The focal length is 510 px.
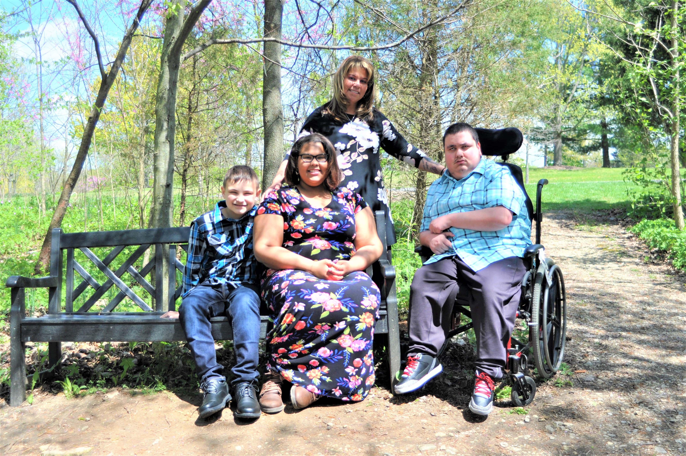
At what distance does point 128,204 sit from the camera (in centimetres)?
717

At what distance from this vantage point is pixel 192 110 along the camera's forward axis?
281 inches

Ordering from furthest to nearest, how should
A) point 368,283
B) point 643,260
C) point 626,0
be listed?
point 626,0 > point 643,260 > point 368,283

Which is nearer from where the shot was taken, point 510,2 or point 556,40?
point 510,2

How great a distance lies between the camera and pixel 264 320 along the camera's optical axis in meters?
2.71

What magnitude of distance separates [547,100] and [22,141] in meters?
11.5

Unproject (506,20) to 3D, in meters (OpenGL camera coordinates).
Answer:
(2.51, 3.18, -7.85)

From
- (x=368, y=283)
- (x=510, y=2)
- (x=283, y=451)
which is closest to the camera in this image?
(x=283, y=451)

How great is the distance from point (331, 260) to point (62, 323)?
4.89ft

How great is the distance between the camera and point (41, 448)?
2301 mm

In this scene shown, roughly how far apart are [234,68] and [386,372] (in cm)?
512

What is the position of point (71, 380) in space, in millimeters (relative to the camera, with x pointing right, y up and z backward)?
(-1611, -902, -3041)

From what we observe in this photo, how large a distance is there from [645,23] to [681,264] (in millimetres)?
4791

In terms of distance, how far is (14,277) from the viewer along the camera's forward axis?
2.75 m

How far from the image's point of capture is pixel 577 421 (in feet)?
8.11

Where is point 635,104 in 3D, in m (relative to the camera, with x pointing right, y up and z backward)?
(4.57, 1.92, -8.02)

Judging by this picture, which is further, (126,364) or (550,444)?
(126,364)

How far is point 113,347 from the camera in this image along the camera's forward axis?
3.50m

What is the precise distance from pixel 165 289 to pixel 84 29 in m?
3.47

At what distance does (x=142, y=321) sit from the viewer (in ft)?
8.96

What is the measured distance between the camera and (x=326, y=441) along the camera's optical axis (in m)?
2.31

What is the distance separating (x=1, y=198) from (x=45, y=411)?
35.7 feet

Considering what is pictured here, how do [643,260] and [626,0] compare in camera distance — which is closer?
[643,260]
